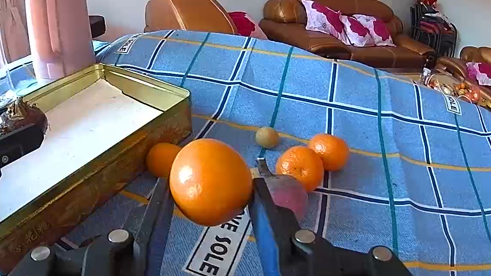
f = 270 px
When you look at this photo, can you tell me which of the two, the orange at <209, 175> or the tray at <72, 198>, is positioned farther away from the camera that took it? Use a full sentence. Measured from the camera, the farther of the orange at <209, 175> and the tray at <72, 198> is the tray.
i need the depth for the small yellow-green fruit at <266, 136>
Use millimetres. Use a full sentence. Relative to the camera, the small yellow-green fruit at <266, 136> sits at a depth of 295 mm.
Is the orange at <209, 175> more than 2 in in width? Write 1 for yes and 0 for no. 0
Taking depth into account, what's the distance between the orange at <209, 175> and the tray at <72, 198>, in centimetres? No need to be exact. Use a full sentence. The Euclidean distance from the orange at <209, 175> to the tray at <72, 198> measures 15 cm.
